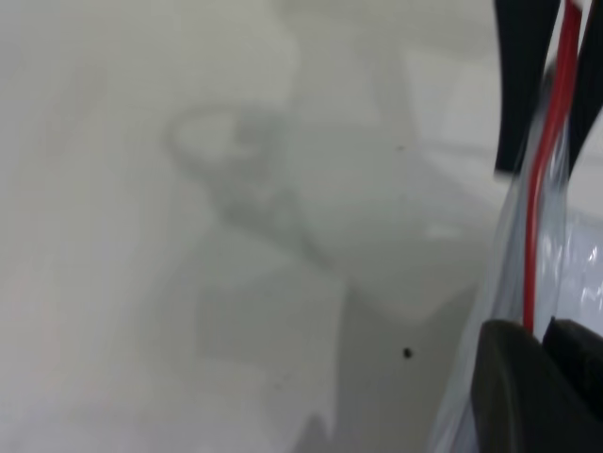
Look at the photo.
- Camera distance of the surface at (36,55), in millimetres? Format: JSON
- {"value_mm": 302}
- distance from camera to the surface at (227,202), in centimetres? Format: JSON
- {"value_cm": 28.2}
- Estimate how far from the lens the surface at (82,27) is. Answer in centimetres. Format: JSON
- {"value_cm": 31.4}
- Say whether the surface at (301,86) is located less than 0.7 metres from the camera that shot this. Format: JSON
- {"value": true}
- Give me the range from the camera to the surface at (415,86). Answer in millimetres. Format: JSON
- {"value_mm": 338}
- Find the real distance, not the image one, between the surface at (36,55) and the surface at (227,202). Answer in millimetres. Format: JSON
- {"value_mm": 129}
